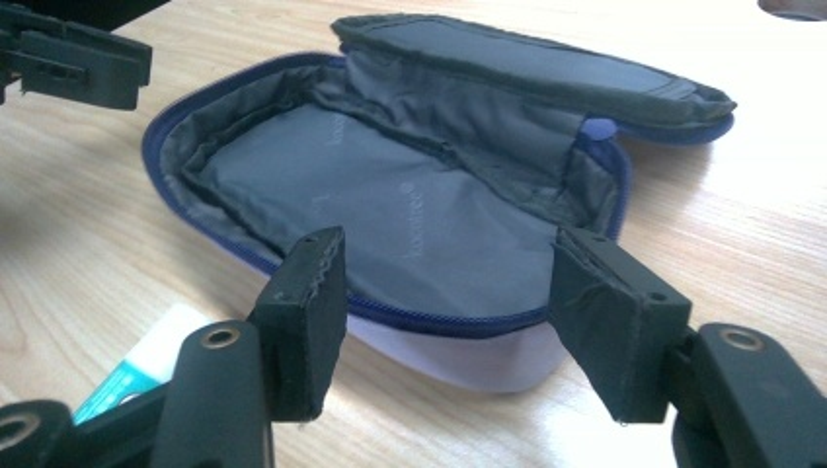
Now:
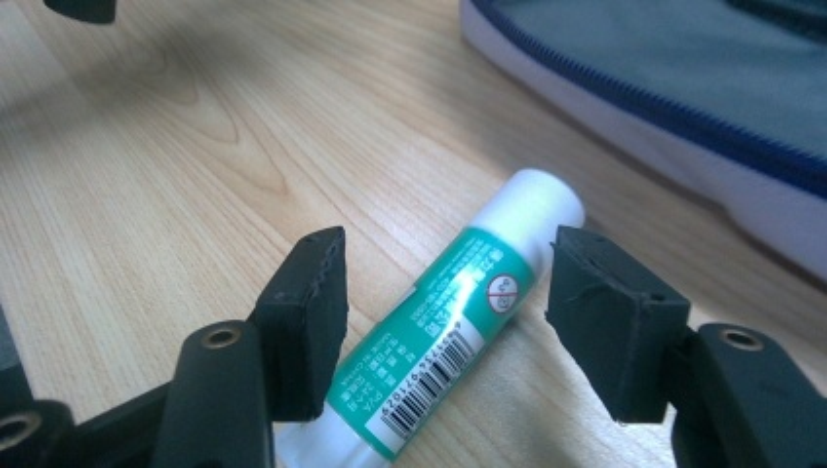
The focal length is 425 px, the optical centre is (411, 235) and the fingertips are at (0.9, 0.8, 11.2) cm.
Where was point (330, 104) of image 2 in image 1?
[80, 261]
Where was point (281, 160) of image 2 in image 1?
[27, 321]
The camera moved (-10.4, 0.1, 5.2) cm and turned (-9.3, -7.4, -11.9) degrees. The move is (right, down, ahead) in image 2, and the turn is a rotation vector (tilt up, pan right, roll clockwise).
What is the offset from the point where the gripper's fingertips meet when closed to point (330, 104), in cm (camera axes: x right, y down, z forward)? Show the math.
Match in image 1: (80, 261)
Lens distortion: small
With the camera's turn undone = (80, 261) rotated by (9.3, 7.4, 11.9) degrees = (165, 134)
Disparity in x = 165 - 330 = -165 px
Pixels from centre = 165 - 411 = -246 px
Depth = (focal length * move right - pixels from centre * move ahead) / disparity = (425 * (-10.4) - (-246) * 5.2) / (-165) = (-4420 - (-1279.2)) / (-165) = -3140.8 / (-165) = 19.0 cm
Right of the camera = (x - centre x) * depth / focal length = (330 - 411) * 19.0 / 425 = -3.6 cm
Down from the camera = (y - centre y) * depth / focal length = (104 - 235) * 19.0 / 425 = -5.9 cm
From the fingertips = (right, down, depth) - fingertips = (-3.6, -5.9, 19.0) - (0.9, 0.8, 11.2) = (-4.5, -6.7, 7.8) cm
Would the fingertips close on that exact spot? no
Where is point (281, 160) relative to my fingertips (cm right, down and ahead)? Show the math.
Match in image 1: (27, 321)
Lens distortion: small
With the camera's turn undone = (27, 321) rotated by (9.3, 7.4, 11.9) degrees = (116, 179)
Disparity in x = 116 - 281 = -165 px
Pixels from centre = 116 - 411 = -295 px
Depth = (focal length * move right - pixels from centre * move ahead) / disparity = (425 * (-10.4) - (-295) * 5.2) / (-165) = (-4420 - (-1534)) / (-165) = -2886 / (-165) = 17.5 cm
Right of the camera = (x - centre x) * depth / focal length = (281 - 411) * 17.5 / 425 = -5.4 cm
Down from the camera = (y - centre y) * depth / focal length = (160 - 235) * 17.5 / 425 = -3.1 cm
From the fingertips = (right, down, depth) - fingertips = (-5.4, -3.1, 17.5) - (0.9, 0.8, 11.2) = (-6.3, -3.9, 6.3) cm
Would the fingertips close on that exact spot? no
